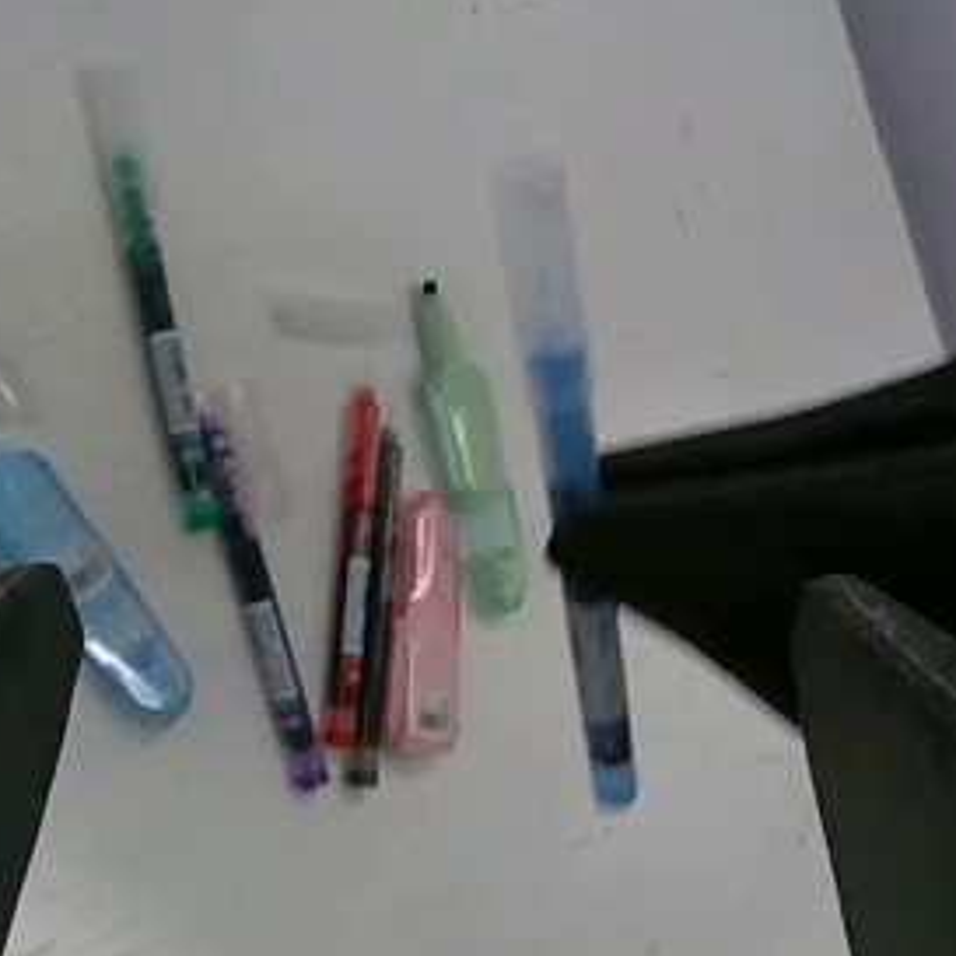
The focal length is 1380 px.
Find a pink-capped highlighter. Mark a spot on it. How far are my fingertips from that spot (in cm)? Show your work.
Where the fingertips would meet: pixel (428, 602), depth ≈ 14.9 cm
Pink-capped highlighter: pixel (421, 670), depth ≈ 43.7 cm
Forward = object depth - fingertip depth = 43.7 - 14.9 = 28.8 cm
Right of the fingertips ≈ -1.2 cm
Down from the fingertips ≈ 5.4 cm
Distance = sqrt(forward^2 + right^2 + down^2) = sqrt(28.8^2 + (-1.2)^2 + 5.4^2) = 29.3 cm
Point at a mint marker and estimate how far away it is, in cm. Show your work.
Location: (110, 85)
Edge pixels: (104, 67), (195, 531)
Apparent span = sqrt((195 - 104)^2 + (531 - 67)^2) = 473 px
True span ≈ 14.2 cm
Depth = focal length * true span / apparent span = 1380 * 14.2 / 473 = 41.4 cm
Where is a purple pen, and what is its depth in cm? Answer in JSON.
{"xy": [243, 555], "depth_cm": 40.9}
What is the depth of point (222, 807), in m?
0.395
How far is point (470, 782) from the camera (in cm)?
45.7
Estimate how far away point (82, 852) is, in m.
0.364
